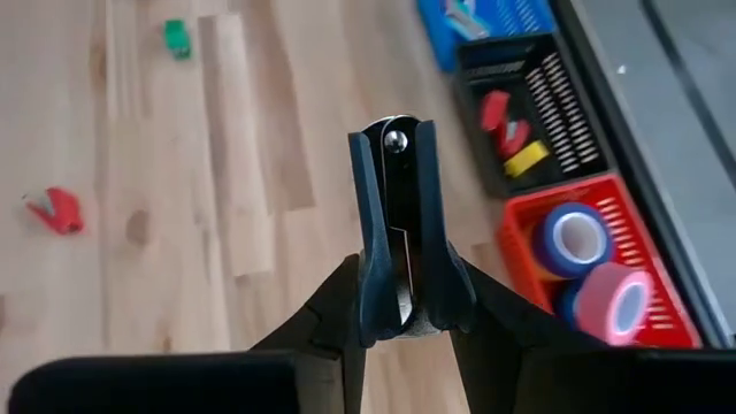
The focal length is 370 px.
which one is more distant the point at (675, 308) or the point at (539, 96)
the point at (539, 96)
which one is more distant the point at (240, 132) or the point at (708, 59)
the point at (708, 59)
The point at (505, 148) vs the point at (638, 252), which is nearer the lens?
the point at (638, 252)
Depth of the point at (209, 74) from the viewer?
approx. 0.376 m
